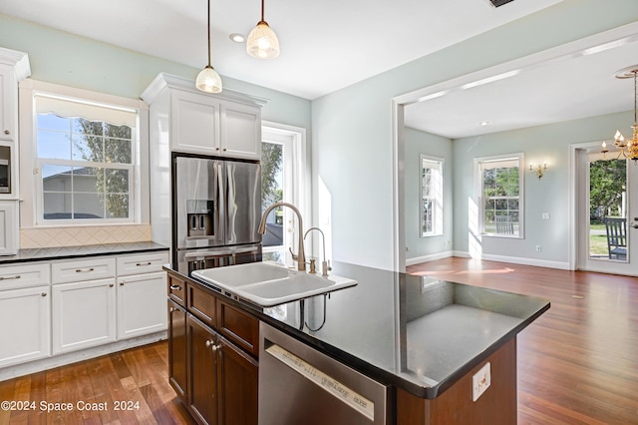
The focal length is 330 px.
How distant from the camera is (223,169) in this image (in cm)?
331

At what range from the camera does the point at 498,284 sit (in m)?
4.98

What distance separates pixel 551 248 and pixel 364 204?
444 cm

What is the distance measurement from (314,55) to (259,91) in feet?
3.55

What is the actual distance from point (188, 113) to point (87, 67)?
1.02m

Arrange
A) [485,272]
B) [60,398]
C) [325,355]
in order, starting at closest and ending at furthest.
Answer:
[325,355], [60,398], [485,272]

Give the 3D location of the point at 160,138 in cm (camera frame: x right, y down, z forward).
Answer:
(-151, -71, 314)

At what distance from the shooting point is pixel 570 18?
2.46 metres

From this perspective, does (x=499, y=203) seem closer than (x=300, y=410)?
No

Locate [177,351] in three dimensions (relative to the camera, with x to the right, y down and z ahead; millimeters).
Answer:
(-832, 820, 1946)

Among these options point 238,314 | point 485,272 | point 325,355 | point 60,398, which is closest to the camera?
point 325,355

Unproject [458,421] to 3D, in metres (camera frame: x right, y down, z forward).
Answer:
(0.37, 0.55, 0.87)

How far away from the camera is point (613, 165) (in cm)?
573

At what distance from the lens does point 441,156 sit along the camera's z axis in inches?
288

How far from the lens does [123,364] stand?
2.64 meters

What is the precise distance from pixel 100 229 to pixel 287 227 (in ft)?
7.25

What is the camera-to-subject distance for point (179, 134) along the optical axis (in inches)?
119

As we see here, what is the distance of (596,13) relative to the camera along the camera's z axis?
2346mm

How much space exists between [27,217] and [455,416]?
137 inches

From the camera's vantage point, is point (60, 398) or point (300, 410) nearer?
point (300, 410)

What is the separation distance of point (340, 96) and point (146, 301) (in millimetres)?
3256

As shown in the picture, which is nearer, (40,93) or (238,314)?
(238,314)

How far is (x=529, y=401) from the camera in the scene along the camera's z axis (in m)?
2.09
